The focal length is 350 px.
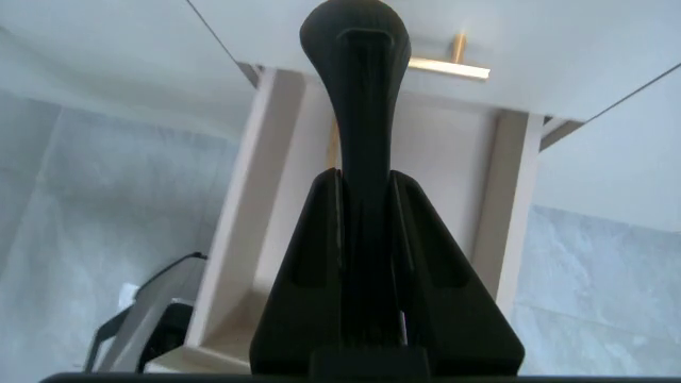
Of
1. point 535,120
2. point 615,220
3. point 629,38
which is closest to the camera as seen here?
point 629,38

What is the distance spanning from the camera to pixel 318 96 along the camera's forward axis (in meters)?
0.588

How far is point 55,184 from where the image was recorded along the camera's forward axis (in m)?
1.065

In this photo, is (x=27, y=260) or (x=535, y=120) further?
(x=27, y=260)

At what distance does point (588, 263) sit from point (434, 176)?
1.928 feet

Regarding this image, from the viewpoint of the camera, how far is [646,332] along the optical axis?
0.836m

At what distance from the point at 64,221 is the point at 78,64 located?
734 millimetres

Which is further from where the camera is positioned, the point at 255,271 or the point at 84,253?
the point at 84,253

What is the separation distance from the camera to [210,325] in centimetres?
43.9

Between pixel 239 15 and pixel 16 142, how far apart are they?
1064 millimetres

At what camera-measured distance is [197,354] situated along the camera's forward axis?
419 mm

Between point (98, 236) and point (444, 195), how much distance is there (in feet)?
3.363

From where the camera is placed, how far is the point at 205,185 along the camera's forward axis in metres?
1.018

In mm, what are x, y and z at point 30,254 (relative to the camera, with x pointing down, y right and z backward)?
(196, -952, -1057)

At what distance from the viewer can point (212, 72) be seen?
1.461ft

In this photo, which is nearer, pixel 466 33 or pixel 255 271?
pixel 466 33

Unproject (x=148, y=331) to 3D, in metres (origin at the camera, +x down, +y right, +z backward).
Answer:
(0.295, -0.402, -0.724)

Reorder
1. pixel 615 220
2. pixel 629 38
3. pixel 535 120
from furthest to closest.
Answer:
1. pixel 615 220
2. pixel 535 120
3. pixel 629 38

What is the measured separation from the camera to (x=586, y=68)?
0.290 meters

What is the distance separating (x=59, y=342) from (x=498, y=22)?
135.5 centimetres

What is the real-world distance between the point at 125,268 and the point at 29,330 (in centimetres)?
35.4

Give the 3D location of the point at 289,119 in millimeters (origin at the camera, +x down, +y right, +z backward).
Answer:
(-114, -79, -554)

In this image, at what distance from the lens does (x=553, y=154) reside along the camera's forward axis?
0.502 m
